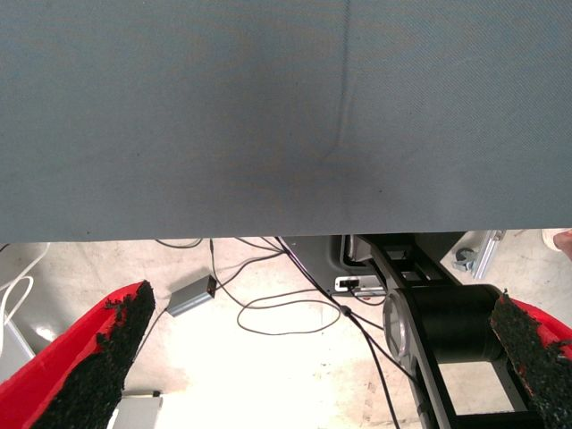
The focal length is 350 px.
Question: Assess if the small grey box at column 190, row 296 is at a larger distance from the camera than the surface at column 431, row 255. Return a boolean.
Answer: True

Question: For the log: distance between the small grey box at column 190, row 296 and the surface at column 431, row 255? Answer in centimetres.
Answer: 89.2 centimetres

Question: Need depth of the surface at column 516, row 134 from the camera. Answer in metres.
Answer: 0.222 metres

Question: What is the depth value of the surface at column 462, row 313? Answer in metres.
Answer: 0.522 metres

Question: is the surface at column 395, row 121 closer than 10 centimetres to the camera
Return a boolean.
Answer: False

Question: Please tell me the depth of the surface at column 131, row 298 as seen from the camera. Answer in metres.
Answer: 0.084 metres

